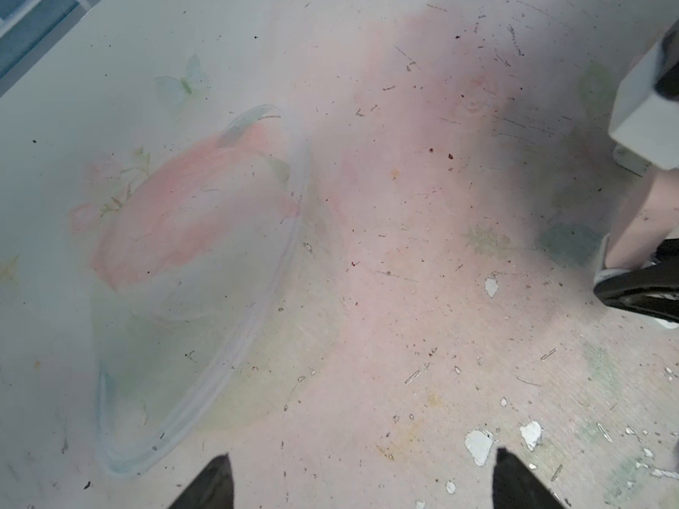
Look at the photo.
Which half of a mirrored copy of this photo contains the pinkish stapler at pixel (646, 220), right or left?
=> left
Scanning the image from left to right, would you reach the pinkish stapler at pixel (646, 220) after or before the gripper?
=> after
